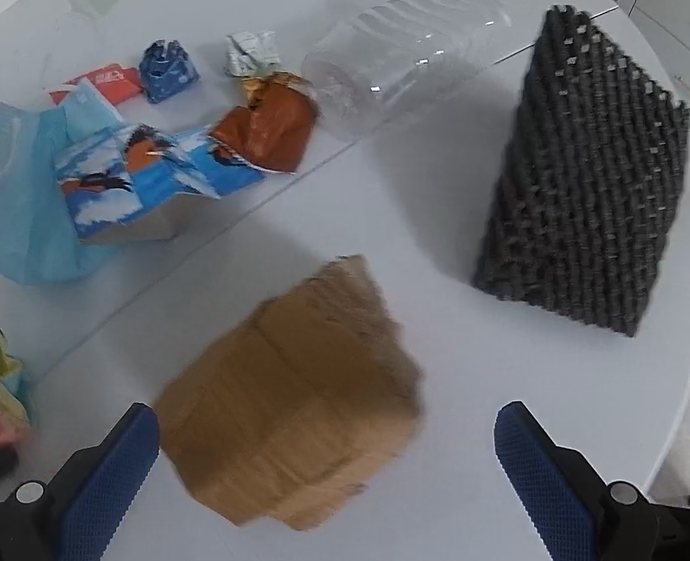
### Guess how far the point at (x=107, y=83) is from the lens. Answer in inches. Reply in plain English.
Approximately 8.8 inches.

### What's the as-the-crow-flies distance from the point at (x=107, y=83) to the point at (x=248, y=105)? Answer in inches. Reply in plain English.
roughly 4.6 inches

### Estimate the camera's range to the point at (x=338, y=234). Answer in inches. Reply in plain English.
7.6 inches from the camera.

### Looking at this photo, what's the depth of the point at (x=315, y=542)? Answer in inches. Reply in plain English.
Looks like 5.6 inches.

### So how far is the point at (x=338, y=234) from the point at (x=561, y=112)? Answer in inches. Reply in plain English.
approx 4.6 inches

